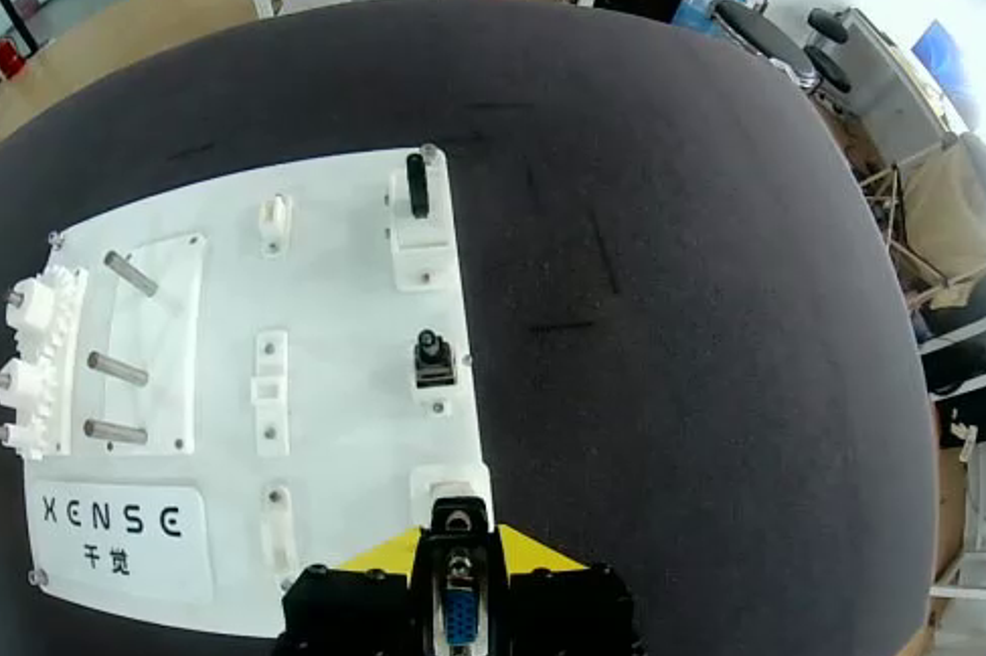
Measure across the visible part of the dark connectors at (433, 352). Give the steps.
Physical span ≈ 2.2 cm
Endpoints: (432, 330), (436, 385)
Span in pixels = √((436 - 432)² + (385 - 330)²) = 55 px
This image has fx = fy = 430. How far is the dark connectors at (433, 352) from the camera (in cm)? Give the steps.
Depth = focal length × physical span / span in pixels = 430 × 2.2 / 55 = 17.2 cm
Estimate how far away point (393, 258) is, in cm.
18.6
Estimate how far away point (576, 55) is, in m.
0.27
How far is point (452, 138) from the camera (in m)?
0.23
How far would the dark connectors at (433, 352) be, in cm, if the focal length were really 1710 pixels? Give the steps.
Depth = focal length × physical span / span in pixels = 1710 × 2.2 / 55 = 68.4 cm
